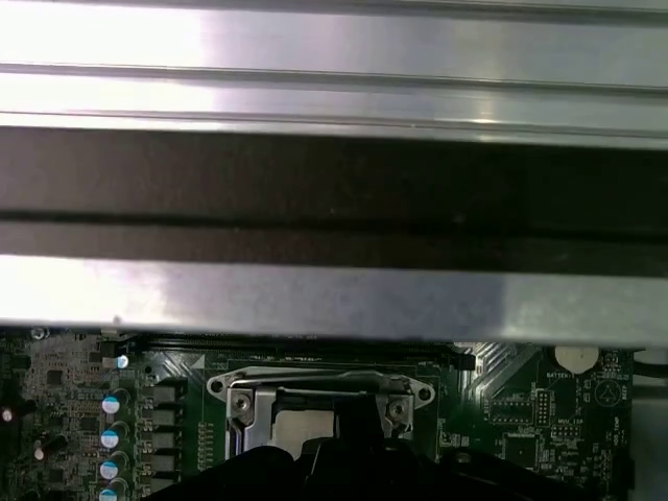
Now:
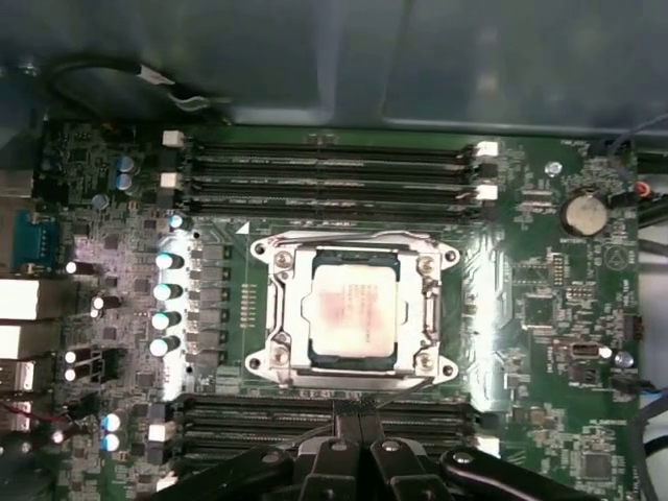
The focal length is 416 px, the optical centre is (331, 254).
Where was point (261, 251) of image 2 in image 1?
[218, 388]
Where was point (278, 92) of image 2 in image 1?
hidden
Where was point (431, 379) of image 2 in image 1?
out of view
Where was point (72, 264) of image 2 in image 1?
[9, 412]
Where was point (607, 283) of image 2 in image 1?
[597, 421]
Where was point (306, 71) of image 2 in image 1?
hidden
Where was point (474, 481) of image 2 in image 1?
on the gripper
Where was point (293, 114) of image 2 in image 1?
hidden
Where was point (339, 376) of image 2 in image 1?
out of view
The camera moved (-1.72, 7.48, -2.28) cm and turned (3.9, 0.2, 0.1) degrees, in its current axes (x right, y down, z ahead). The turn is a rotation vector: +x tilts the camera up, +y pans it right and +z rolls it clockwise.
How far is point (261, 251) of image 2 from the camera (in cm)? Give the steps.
Same point in image 1: (218, 388)
Lens distortion: small
With the camera's turn undone = (218, 388) rotated by (-3.9, -0.2, -0.1) degrees = (214, 420)
Parallax in y = 420 - 251 = 169 px
Pixels from centre = 420 - 254 = 166 px
Depth = (focal length × move down - pixels from centre × move ahead) / parallax = (416 × 7.48 - 166 × (-2.28)) / 169 = (3111.68 - (-378.48)) / 169 = 3490.16 / 169 = 20.7 cm
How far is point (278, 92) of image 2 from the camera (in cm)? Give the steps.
Same point in image 1: hidden, so can't triangulate
Depth ≈ 17.9 cm
